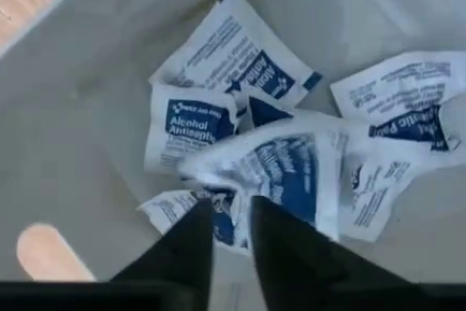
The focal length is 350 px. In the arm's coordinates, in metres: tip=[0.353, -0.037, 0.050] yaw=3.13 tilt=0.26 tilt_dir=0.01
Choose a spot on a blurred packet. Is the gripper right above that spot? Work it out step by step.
Blurred packet: at (282, 159)
Going straight down, the gripper lands at: (242, 175)
Error right in the picture ≈ 0.015 m
Error up in the picture ≈ 0.007 m
Picture right, in the arm's axes = (cos(yaw), sin(yaw)) = (cos(3.13), sin(3.13)) = (-1.000, 0.012)
Picture up, in the arm's axes = (-sin(yaw), cos(yaw)) = (-0.012, -1.000)
Move = error right * picture right + error up * picture up = 0.015 * (-1.000, 0.012) + 0.007 * (-0.012, -1.000) = (-0.015, -0.007) m
Target = tip + move = (0.353, -0.037) + (-0.015, -0.007) = (0.338, -0.044) m
Distance to move = sqrt((-0.015)^2 + (-0.007)^2) = 0.017 m
Lined up (within 0.02 m)? 0.017 < 0.02, so yes
